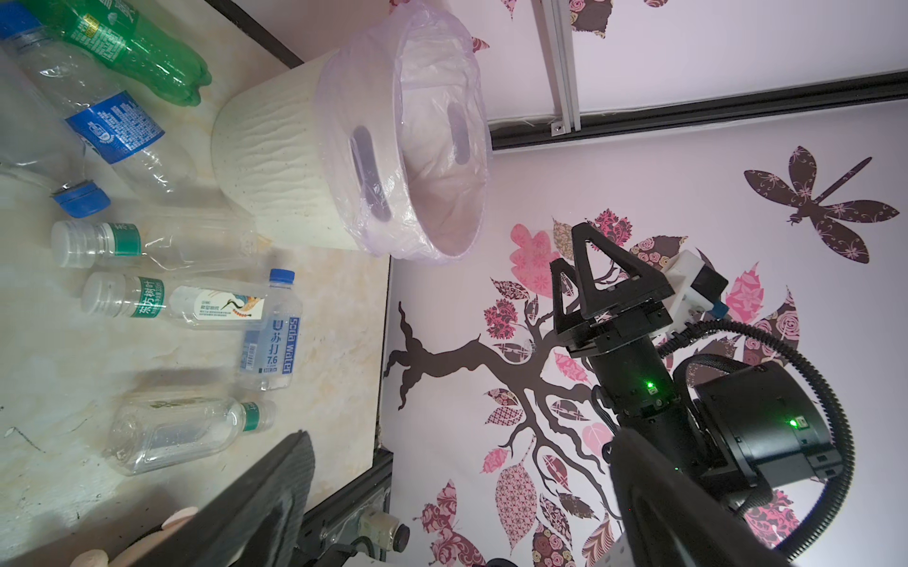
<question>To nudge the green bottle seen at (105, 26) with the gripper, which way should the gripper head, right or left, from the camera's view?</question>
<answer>Left</answer>
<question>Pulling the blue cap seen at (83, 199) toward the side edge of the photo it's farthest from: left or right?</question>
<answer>Right</answer>
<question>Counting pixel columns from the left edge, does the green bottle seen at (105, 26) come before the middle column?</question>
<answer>Yes</answer>
